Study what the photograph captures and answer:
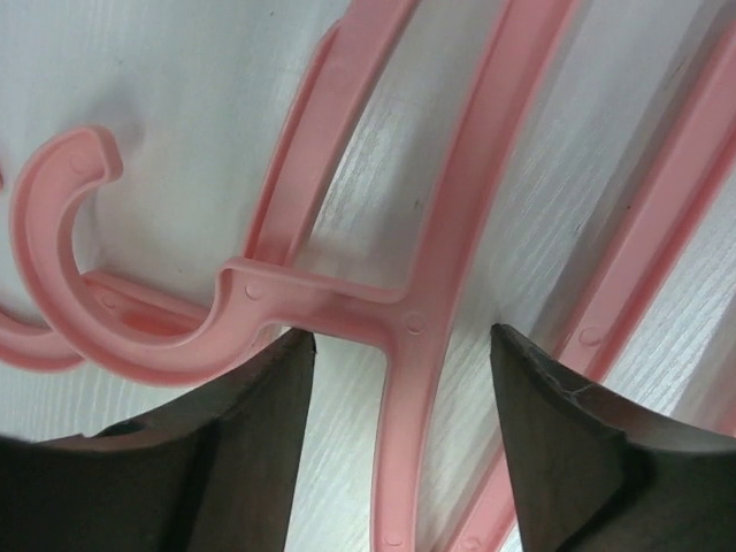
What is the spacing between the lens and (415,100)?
0.129 m

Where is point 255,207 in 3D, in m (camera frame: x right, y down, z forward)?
(-0.032, -0.020, 0.148)

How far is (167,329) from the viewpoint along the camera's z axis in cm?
17.0

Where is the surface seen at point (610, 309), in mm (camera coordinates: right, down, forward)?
(68, 10, 135)

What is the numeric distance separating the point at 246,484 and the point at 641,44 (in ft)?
0.417

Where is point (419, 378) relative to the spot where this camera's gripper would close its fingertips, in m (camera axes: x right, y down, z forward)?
(0.006, 0.014, 0.000)

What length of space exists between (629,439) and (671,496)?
13mm

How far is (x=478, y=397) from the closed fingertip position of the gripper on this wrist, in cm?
3.5

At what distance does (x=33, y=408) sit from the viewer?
0.206 metres

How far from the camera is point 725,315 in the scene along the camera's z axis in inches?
5.14

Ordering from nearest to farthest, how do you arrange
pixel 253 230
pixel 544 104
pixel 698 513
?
pixel 698 513
pixel 544 104
pixel 253 230

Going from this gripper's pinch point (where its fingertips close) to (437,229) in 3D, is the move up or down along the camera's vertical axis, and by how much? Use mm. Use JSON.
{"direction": "up", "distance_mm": 30}

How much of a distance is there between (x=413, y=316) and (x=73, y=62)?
12.0 centimetres

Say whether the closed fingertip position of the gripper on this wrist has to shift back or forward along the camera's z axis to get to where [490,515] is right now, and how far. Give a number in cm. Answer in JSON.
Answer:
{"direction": "forward", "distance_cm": 2.5}

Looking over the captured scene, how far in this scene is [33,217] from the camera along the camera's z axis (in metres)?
0.150

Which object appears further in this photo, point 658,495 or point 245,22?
point 245,22

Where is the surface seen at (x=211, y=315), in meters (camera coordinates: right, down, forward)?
(-0.045, 0.011, 0.147)

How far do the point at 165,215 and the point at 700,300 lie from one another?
159 mm

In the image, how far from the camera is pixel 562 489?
0.080 m

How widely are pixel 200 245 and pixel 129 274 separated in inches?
1.18

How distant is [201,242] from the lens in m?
0.159

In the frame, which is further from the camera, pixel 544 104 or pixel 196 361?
pixel 196 361

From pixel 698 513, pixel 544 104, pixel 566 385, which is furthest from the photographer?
pixel 544 104

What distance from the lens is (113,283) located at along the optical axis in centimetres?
17.0

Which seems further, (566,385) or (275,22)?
(275,22)

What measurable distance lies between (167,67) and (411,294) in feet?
0.301

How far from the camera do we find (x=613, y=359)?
0.462 ft
